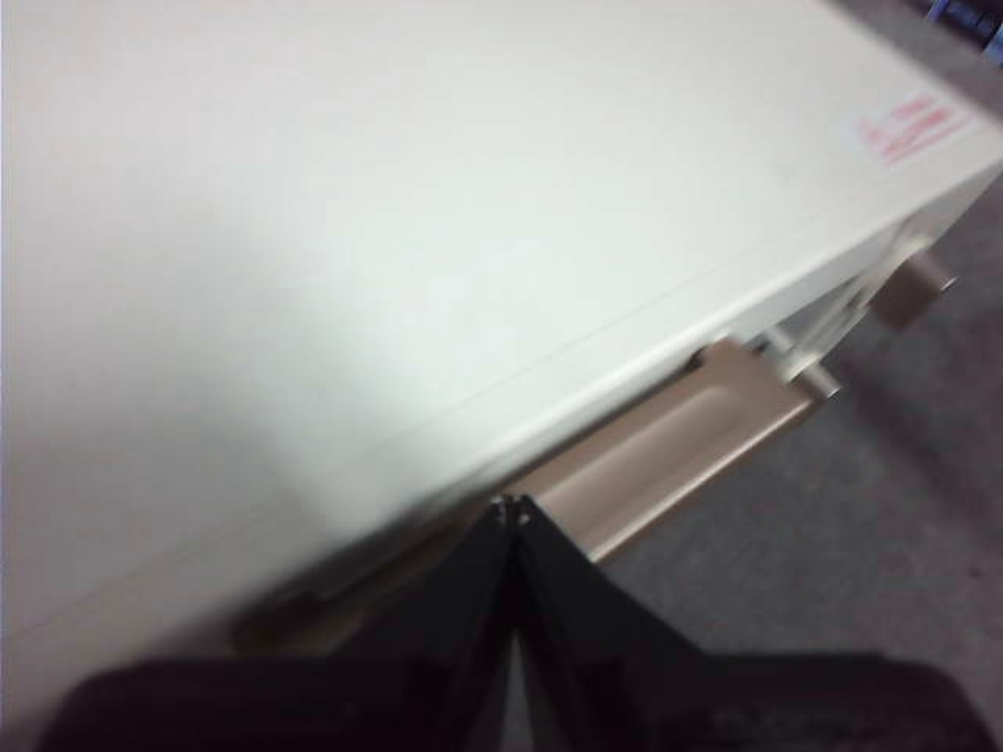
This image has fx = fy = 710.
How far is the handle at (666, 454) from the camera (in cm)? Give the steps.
Real span ≈ 2.3 cm
Endpoints: (634, 409), (693, 490)
Span in pixels = √((693 - 634)² + (490 - 409)²) = 100 px
Distance from the camera = focal length · real span / span in pixels = 710 · 2.3 / 100 = 16.3 cm
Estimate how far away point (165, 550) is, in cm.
12.2
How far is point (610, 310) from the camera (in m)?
0.170
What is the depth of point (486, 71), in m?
0.218
